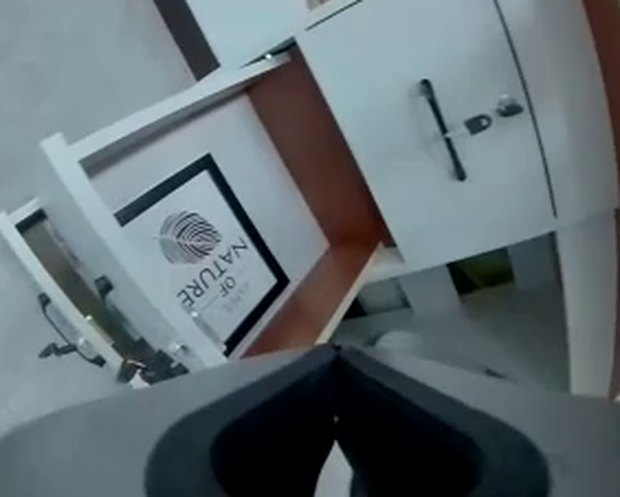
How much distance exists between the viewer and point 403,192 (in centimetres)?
35.8

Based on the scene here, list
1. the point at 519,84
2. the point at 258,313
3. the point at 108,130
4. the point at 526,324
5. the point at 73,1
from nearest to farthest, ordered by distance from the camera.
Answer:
the point at 108,130
the point at 519,84
the point at 258,313
the point at 73,1
the point at 526,324

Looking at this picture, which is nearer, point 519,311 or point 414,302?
point 519,311

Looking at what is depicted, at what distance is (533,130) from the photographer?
0.909ft

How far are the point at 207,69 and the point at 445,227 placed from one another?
763 mm

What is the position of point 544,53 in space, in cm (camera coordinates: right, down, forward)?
(21.8, -17.2, 23.1)

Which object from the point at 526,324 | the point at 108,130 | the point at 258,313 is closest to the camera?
the point at 108,130

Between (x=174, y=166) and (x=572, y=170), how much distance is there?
433 mm

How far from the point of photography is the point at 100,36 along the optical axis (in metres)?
0.56

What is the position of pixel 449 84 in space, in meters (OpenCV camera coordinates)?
(0.134, -0.153, 0.275)

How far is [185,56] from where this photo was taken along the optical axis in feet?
2.58

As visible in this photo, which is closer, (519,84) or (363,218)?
(519,84)

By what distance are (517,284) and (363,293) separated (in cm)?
48.4

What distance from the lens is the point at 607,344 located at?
1.432ft

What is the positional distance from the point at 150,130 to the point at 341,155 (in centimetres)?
23.9

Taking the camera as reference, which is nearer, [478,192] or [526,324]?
[478,192]

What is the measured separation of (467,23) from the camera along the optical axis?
23.6cm

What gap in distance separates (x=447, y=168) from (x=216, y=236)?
10.62 inches

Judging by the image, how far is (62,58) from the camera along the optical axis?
488 mm

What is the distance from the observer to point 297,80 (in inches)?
14.73

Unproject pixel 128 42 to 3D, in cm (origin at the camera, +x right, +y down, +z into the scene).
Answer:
(-43.6, -46.2, 63.3)

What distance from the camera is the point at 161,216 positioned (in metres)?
0.34

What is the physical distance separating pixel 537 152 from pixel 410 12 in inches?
7.60
